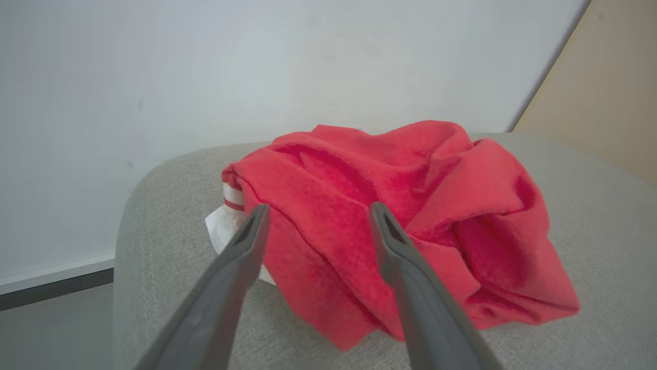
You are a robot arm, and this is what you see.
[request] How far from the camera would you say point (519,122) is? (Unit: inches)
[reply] Looks like 31.5 in.
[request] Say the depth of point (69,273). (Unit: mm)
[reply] It's 414 mm away.
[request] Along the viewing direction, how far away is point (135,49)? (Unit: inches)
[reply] Point (135,49) sits about 11.6 in away.
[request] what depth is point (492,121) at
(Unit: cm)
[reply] I'd estimate 79.3 cm.
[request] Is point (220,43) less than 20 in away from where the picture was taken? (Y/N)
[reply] Y
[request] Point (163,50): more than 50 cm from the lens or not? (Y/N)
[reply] N
